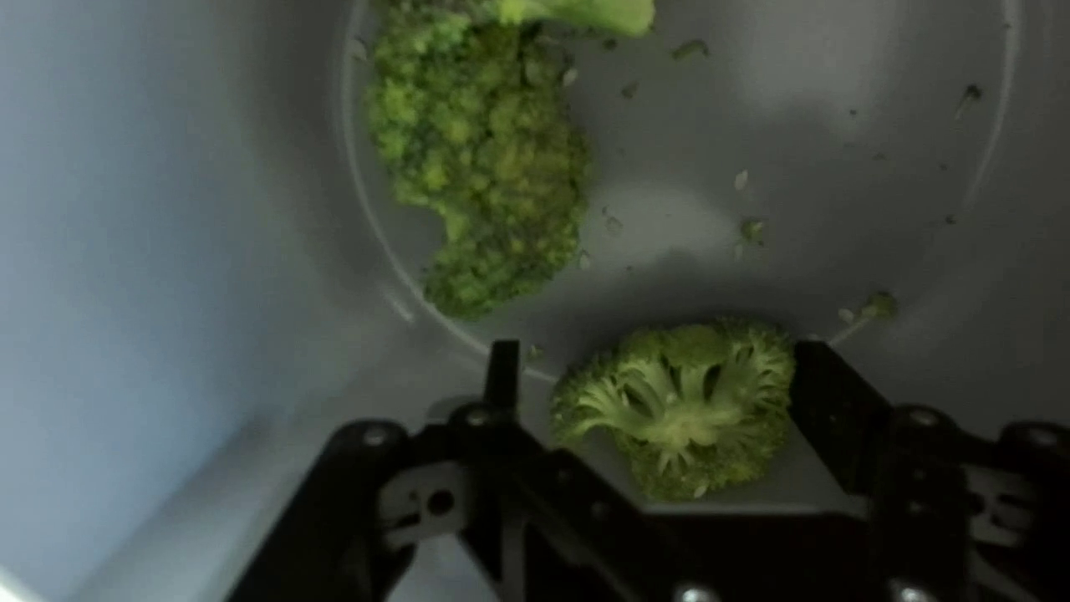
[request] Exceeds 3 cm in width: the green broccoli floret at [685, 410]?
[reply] Yes
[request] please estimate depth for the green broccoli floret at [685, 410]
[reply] Approximately 16.5 cm.
